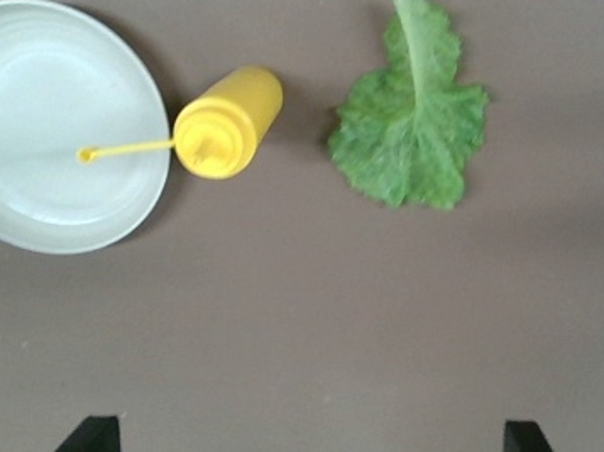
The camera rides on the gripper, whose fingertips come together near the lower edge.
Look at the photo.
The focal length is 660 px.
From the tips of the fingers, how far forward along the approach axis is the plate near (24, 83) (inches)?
14.1 inches
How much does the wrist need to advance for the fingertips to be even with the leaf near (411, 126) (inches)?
13.3 inches
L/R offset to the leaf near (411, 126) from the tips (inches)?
2.0 inches to the right
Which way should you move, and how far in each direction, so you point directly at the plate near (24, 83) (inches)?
9.7 inches to the left and 4.2 inches up
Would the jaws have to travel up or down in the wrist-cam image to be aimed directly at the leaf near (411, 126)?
up
